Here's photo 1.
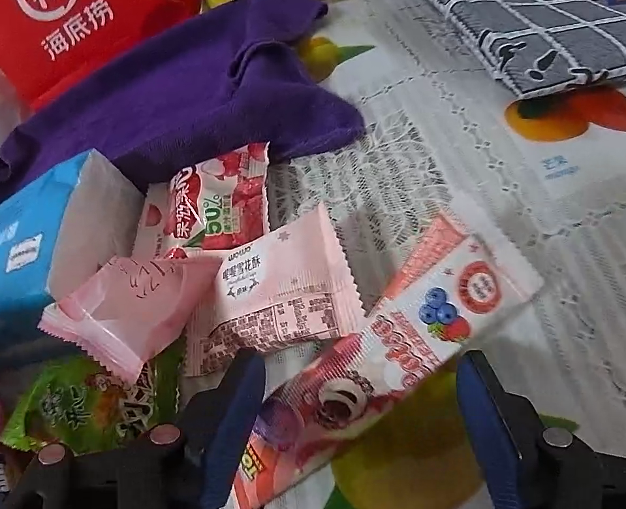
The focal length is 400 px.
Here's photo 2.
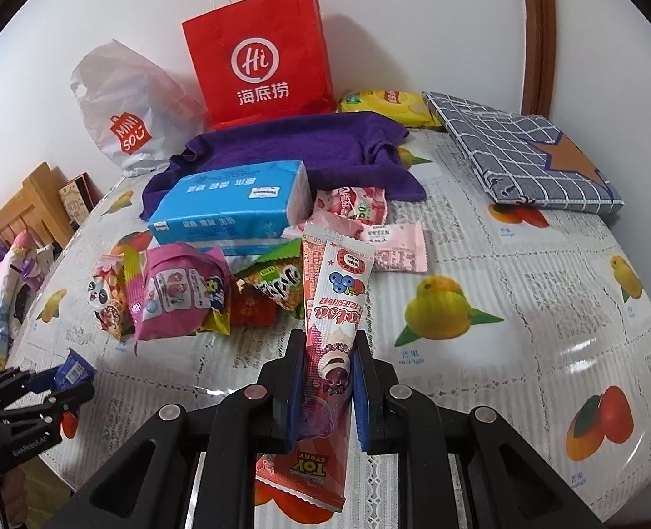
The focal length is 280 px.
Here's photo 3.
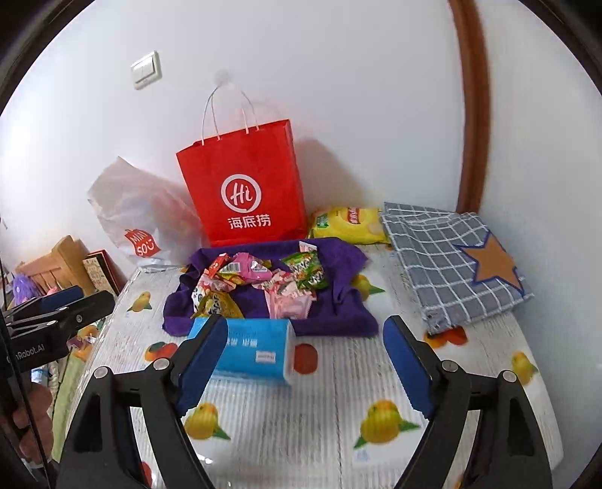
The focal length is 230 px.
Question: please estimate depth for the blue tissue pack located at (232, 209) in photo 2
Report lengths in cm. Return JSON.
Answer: {"estimate_cm": 23.0}

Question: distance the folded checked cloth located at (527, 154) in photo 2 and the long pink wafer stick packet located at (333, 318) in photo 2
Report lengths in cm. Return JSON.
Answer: {"estimate_cm": 41.5}

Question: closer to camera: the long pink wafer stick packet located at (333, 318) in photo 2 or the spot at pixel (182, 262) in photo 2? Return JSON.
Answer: {"estimate": "long pink wafer stick packet located at (333, 318) in photo 2"}

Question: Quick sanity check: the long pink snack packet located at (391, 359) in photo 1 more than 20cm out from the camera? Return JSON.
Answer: {"estimate": false}

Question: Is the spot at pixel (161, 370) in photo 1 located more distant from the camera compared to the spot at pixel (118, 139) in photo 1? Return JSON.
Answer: {"estimate": false}

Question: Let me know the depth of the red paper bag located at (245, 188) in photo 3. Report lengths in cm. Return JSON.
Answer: {"estimate_cm": 42.8}

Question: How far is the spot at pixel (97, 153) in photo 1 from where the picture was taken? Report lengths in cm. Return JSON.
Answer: {"estimate_cm": 18.3}

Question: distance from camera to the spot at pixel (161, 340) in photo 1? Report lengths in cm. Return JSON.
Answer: {"estimate_cm": 12.8}

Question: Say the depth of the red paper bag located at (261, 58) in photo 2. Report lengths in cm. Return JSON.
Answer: {"estimate_cm": 36.0}

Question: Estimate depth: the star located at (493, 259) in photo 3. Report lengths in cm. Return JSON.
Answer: {"estimate_cm": 37.2}

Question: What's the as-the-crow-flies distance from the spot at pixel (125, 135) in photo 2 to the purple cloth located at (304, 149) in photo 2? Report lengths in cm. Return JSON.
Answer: {"estimate_cm": 39.0}

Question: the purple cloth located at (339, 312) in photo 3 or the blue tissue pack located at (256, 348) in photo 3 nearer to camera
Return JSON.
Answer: {"estimate": "blue tissue pack"}

